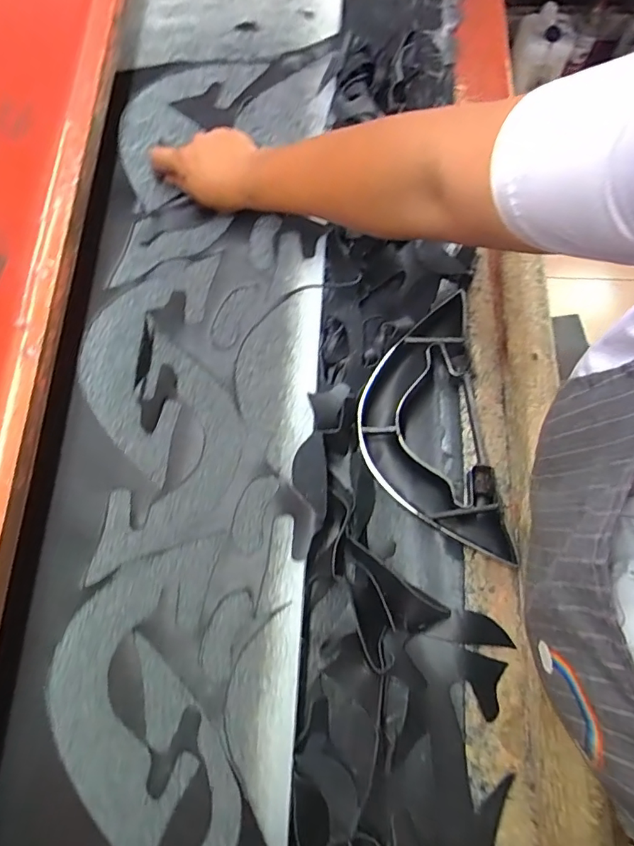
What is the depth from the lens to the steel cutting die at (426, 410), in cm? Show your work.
Opposite edges: (458, 288), (514, 566)
Real size across the line of sight: about 27.3 cm
Size in pixels = sqrt((514 - 458)^2 + (566 - 288)^2) = 284 px
Focal length: about 500 px
Depth = focal length * real size / size in pixels = 500 * 27.3 / 284 = 48.1 cm
